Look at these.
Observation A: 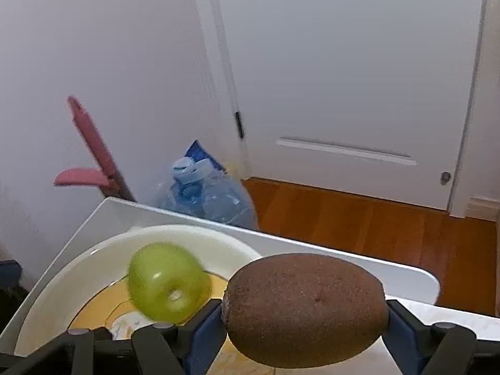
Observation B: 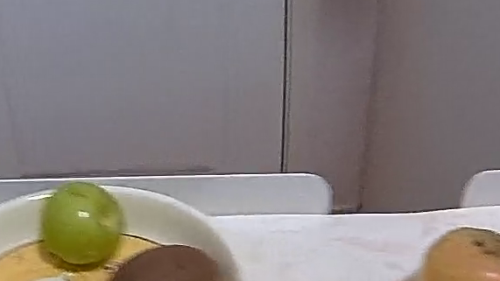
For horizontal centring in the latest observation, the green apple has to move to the right.
